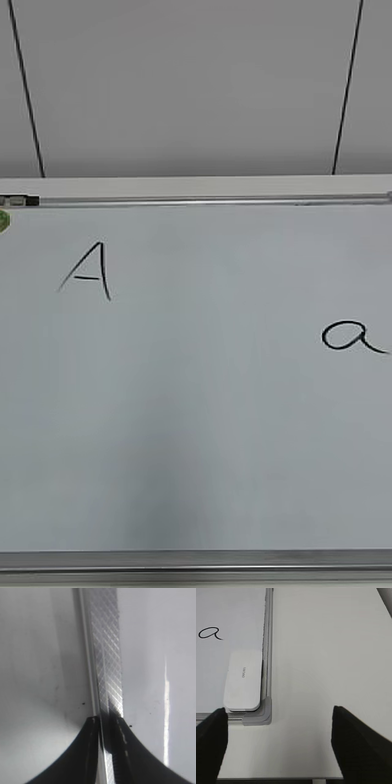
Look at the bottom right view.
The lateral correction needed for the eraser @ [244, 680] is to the left.
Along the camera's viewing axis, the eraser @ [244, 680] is 37.1 cm out.
